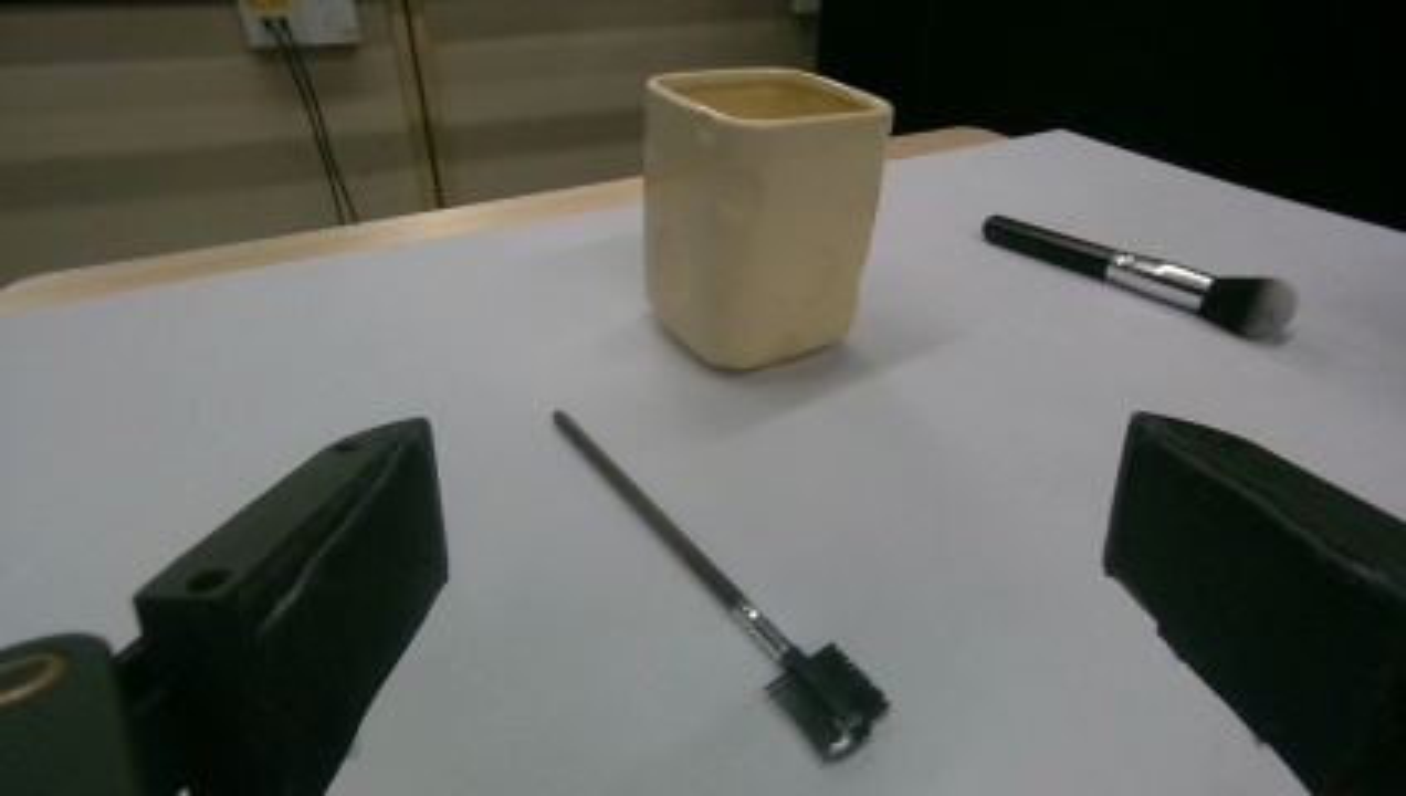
### Please tell me whether the black-handled powder brush or the cream square cup is farther from the camera.
The black-handled powder brush is further away.

### what is distance of the thin black brow comb to the camera
It's roughly 189mm from the lens.

### What would you say the width of the cream square cup is?
It's about 97mm across.

